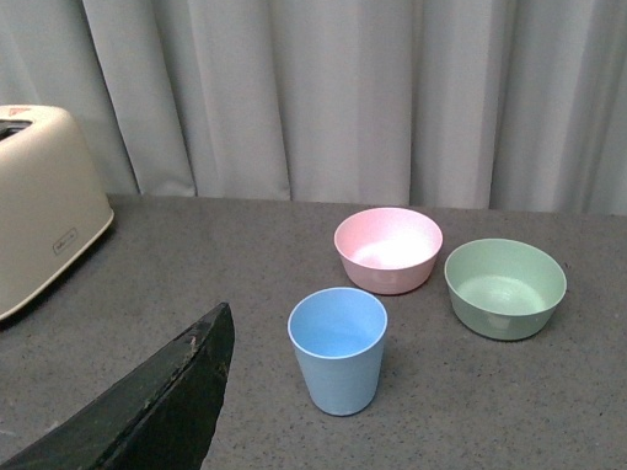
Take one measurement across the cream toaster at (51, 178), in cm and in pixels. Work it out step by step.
Real span ≈ 19.5 cm
Edge pixels: (51, 107), (51, 281)
Span in the image = 281 − 107 = 174 px
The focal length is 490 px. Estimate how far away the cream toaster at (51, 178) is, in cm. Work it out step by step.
Distance from the camera = focal length × real span ÷ span in the image = 490 × 19.5 ÷ 174 = 54.9 cm
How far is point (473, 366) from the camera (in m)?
0.443
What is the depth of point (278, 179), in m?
0.685
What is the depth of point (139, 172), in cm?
69.5
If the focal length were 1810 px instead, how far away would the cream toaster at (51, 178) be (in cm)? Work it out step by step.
Distance from the camera = focal length × real span ÷ span in the image = 1810 × 19.5 ÷ 174 = 202.8 cm
